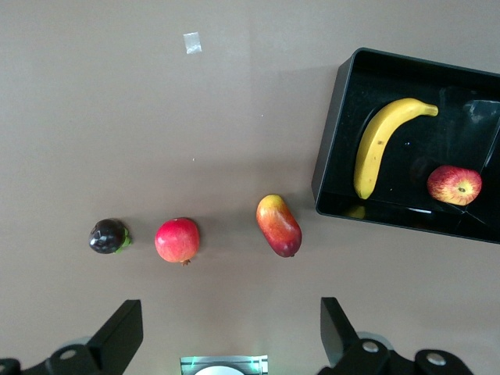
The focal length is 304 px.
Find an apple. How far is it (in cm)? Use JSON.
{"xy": [452, 184], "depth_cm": 48.9}
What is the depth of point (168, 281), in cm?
61.8
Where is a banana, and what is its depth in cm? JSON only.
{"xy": [380, 144], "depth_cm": 49.3}
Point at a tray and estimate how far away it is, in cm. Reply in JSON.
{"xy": [328, 156], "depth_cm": 43.9}
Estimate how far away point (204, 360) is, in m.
0.68
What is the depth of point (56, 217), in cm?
57.5
